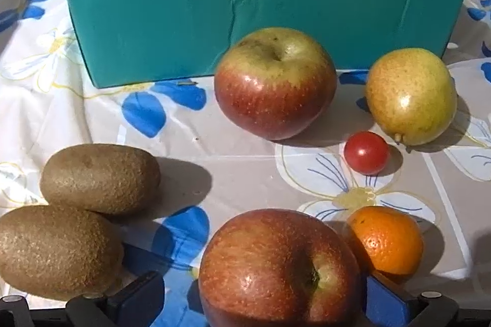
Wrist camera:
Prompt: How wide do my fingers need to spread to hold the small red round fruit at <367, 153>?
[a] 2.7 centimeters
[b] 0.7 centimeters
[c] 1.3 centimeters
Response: a

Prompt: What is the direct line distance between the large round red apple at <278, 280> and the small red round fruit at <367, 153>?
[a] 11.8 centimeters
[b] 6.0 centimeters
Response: a

